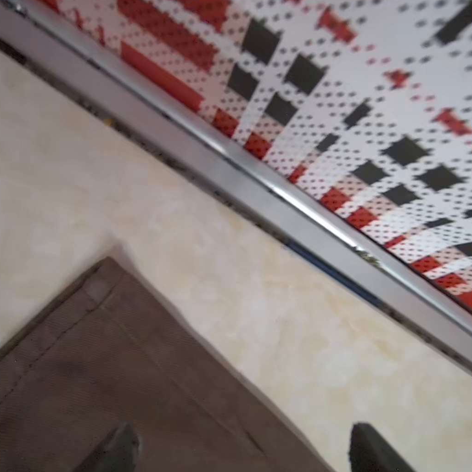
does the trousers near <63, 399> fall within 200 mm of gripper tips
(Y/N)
Y.

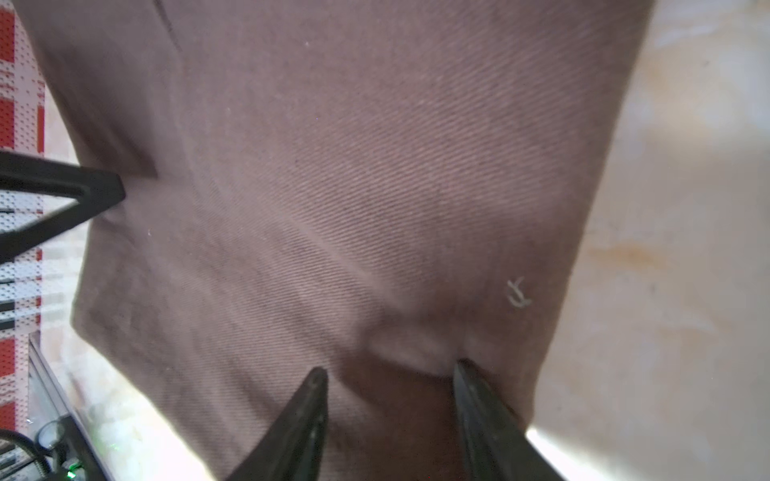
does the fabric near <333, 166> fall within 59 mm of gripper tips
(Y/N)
N.

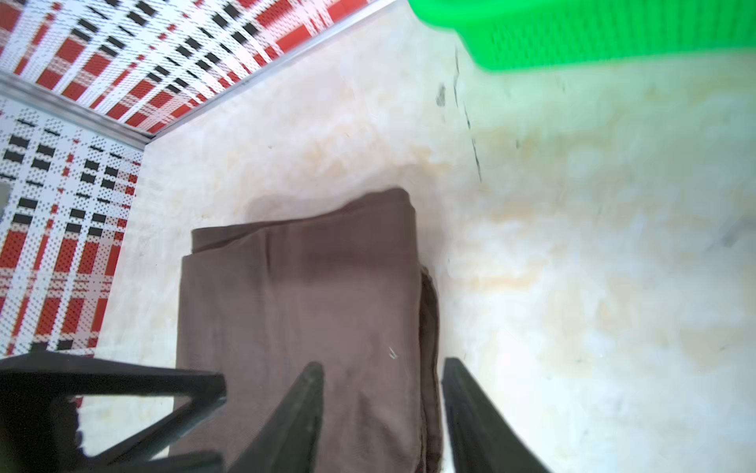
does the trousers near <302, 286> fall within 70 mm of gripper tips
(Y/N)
N.

